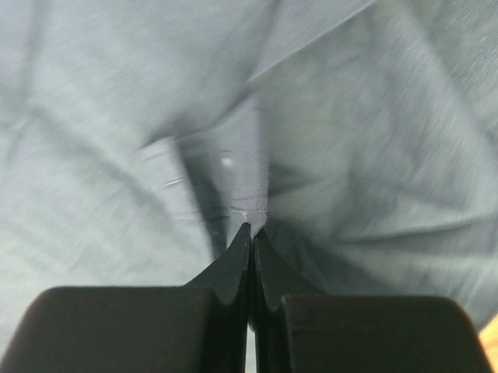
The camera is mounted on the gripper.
Q: Is the grey cloth at (165, 123) left or right of the gripper, and by how much?
A: Left by 5.3cm.
Q: how far forward must the claw go to be level with the grey cloth at (165, 123)
A: 6.8cm.
